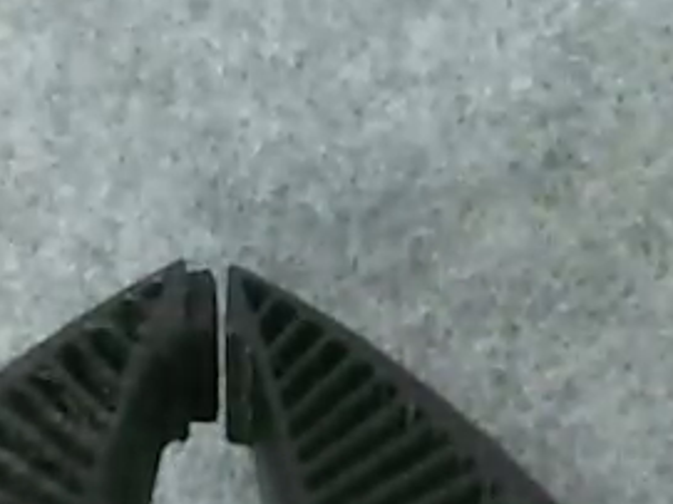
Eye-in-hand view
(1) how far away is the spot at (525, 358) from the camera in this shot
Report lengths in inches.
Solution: 5.5
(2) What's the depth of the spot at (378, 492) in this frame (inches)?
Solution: 3.8
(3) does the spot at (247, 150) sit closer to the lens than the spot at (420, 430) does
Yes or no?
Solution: no
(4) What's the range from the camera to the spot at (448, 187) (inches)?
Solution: 5.4
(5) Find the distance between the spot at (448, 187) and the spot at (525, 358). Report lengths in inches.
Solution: 0.9
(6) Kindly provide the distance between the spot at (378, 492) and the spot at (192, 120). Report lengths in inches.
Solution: 2.2
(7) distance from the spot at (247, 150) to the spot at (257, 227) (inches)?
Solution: 0.4
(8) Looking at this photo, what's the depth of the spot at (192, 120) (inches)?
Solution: 5.3
